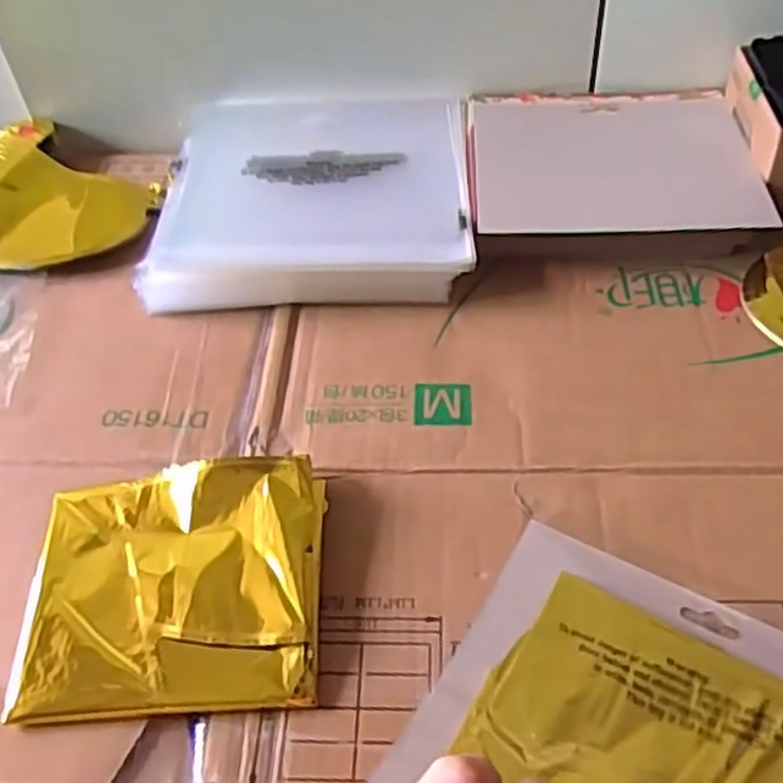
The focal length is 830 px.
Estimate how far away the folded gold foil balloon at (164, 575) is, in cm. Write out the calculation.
Endpoints: (25, 603), (319, 603)
True span ≈ 14.3 cm
Apparent span = 319 - 25 = 294 px
Depth = focal length * true span / apparent span = 830 * 14.3 / 294 = 40.4 cm
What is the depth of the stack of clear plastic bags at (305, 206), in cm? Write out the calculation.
Endpoints: (138, 265), (476, 253)
True span ≈ 25.1 cm
Apparent span = sqrt((476 - 138)^2 + (265 - 253)^2) = 338 px
Depth = focal length * true span / apparent span = 830 * 25.1 / 338 = 61.6 cm
